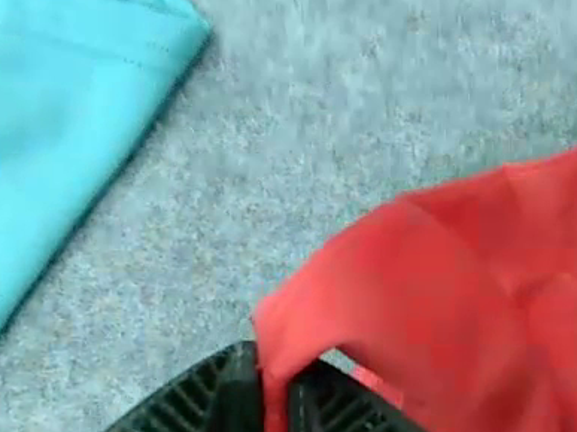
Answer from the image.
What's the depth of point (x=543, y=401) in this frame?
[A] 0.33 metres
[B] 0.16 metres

[B]

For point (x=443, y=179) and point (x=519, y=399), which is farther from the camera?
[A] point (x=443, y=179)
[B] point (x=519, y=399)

[A]

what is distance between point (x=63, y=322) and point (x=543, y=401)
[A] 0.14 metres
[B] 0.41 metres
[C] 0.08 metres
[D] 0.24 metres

[A]

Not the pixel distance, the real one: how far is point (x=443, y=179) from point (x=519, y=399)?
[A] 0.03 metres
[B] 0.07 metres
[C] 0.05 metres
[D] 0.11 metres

[B]

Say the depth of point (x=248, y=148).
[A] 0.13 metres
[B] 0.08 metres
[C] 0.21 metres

[C]

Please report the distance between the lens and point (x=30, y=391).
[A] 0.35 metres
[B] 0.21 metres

[B]

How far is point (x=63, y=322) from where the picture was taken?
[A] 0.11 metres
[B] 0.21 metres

[B]

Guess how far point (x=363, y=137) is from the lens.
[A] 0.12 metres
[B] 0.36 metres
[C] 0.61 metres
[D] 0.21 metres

[D]

